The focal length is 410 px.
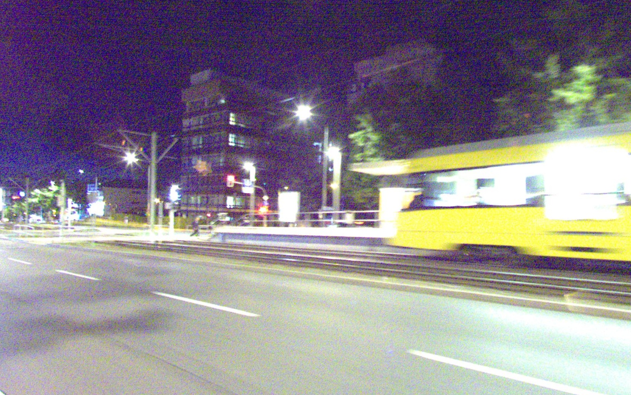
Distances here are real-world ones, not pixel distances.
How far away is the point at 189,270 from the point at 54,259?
7837 mm

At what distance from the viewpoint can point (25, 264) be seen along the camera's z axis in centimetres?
1451

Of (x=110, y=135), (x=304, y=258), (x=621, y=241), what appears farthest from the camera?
(x=110, y=135)

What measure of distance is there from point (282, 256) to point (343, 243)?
5131mm

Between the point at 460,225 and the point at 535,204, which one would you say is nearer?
the point at 535,204

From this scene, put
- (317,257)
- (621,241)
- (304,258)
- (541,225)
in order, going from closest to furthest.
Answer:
(621,241) → (541,225) → (304,258) → (317,257)

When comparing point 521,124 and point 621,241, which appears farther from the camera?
point 521,124

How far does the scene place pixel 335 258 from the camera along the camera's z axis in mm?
15944

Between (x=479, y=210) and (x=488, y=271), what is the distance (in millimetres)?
1747

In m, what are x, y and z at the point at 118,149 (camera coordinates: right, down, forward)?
(-12.30, -2.92, 26.42)

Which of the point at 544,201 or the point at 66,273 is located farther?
the point at 66,273

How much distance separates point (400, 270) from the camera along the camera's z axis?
38.7 feet

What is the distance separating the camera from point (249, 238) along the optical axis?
26.3 meters

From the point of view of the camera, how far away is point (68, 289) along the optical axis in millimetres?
9006

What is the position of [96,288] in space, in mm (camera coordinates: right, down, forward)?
(-4800, 1948, 9133)

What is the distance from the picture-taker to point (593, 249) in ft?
33.3

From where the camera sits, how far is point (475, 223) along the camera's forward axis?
38.7ft

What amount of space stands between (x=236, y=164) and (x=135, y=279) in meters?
69.4

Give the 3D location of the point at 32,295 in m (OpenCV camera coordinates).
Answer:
(-5.70, 1.93, 8.48)

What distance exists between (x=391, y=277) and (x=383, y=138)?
2364cm

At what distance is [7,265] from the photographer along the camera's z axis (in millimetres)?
14466

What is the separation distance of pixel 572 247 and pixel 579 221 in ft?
2.21

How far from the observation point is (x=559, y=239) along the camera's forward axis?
399 inches
